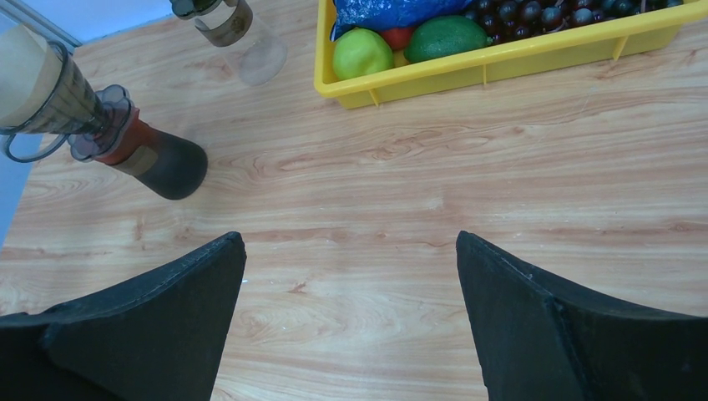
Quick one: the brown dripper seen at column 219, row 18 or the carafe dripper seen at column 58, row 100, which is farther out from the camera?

The brown dripper.

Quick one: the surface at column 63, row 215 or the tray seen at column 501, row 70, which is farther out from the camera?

The surface at column 63, row 215.

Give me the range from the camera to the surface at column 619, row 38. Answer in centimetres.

Around 33 centimetres.

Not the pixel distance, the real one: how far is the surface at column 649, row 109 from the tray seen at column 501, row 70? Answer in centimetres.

Around 14 centimetres.

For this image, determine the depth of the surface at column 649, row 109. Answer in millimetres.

Around 340 millimetres.

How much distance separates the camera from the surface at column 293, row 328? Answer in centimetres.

Around 39 centimetres.

